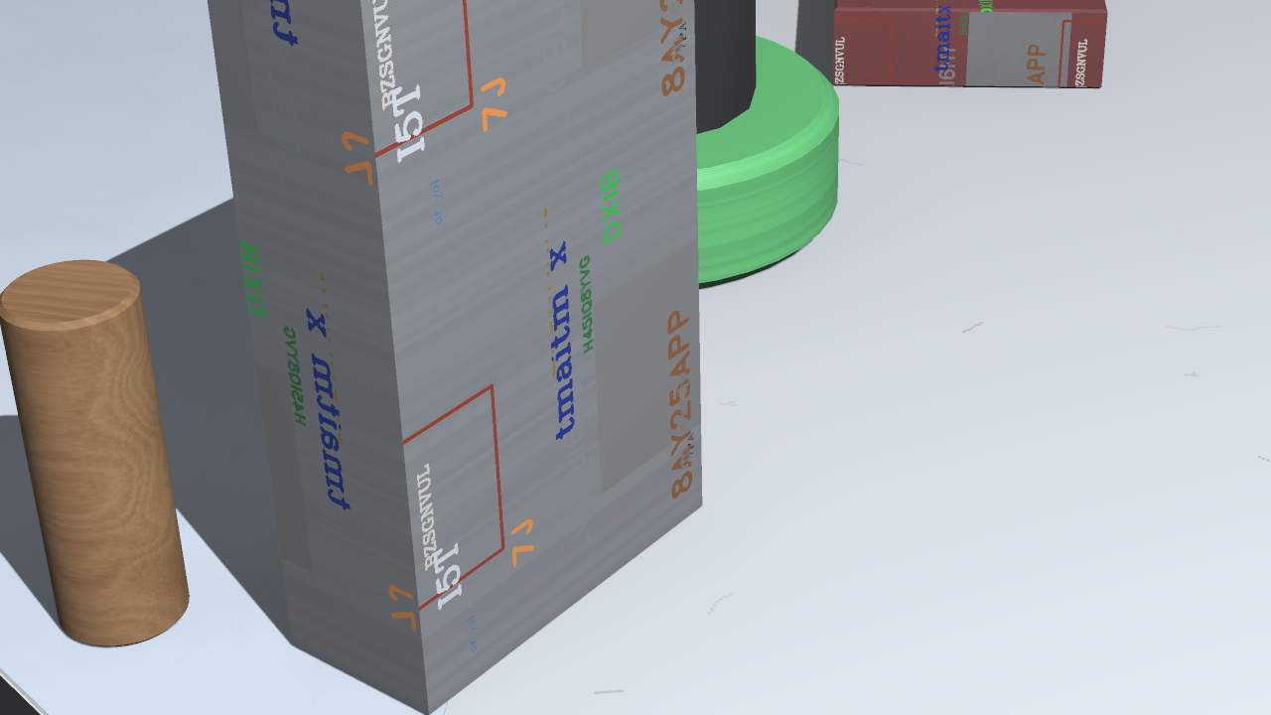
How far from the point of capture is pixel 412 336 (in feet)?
1.351

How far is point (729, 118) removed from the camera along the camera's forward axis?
0.606m

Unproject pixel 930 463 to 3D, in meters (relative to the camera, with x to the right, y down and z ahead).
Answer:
(0.068, 0.025, 0.527)

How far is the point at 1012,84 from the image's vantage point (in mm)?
705

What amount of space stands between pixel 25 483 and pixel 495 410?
0.148m

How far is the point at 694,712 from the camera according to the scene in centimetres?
45.2

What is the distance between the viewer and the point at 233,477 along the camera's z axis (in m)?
0.529

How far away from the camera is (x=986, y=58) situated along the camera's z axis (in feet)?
2.300

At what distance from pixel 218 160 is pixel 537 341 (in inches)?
10.31

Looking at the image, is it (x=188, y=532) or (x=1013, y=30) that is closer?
(x=188, y=532)

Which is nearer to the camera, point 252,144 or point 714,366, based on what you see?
point 252,144

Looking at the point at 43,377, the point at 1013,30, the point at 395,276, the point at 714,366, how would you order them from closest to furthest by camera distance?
the point at 395,276, the point at 43,377, the point at 714,366, the point at 1013,30

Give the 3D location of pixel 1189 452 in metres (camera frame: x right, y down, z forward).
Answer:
(0.128, 0.022, 0.528)

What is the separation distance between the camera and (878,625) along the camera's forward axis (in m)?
0.475

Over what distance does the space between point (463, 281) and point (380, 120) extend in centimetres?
4.3

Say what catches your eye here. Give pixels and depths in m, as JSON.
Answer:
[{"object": "cylinder", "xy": [95, 450], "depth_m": 0.449}]

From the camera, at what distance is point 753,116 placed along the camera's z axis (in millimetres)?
609

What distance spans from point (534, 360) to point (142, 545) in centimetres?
9.2
